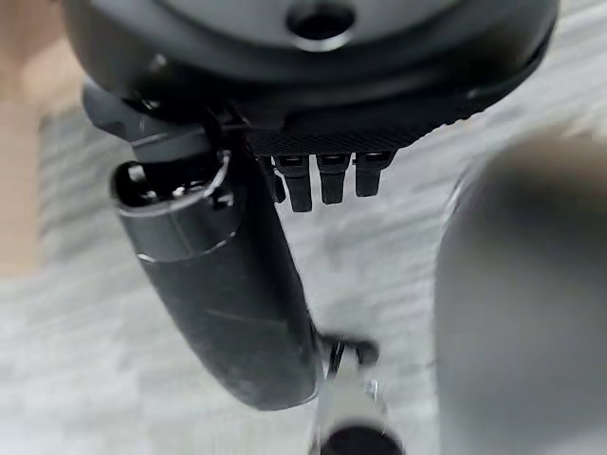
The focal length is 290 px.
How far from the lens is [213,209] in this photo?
0.217 feet

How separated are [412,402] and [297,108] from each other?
657 mm

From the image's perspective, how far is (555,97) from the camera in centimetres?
56.7

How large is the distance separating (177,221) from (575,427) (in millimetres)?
235

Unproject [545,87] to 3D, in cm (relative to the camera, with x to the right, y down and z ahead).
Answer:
(48.7, -29.9, 57.2)

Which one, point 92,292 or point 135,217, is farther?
point 92,292

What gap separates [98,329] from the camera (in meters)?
0.722

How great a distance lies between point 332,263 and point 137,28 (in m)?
0.585

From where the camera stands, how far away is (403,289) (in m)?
0.584

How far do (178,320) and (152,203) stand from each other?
0.034 metres

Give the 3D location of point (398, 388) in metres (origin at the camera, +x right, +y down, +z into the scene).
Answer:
(0.192, 0.302, 0.573)

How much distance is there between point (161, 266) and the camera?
0.071 m

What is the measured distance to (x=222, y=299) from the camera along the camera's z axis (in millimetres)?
80

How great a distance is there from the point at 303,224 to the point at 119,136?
57.2 centimetres

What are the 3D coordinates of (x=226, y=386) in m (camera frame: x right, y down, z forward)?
(-0.027, 0.053, 0.102)

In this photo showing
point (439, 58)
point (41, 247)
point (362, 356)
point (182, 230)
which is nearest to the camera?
point (439, 58)

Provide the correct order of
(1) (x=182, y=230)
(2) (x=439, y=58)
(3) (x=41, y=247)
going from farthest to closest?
(3) (x=41, y=247) > (1) (x=182, y=230) > (2) (x=439, y=58)

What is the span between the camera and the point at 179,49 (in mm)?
44

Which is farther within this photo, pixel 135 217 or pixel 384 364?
pixel 384 364

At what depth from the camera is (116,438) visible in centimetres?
70.4

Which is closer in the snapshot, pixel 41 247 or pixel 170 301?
pixel 170 301

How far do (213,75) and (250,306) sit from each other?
60 millimetres

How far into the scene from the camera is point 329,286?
2.007 ft
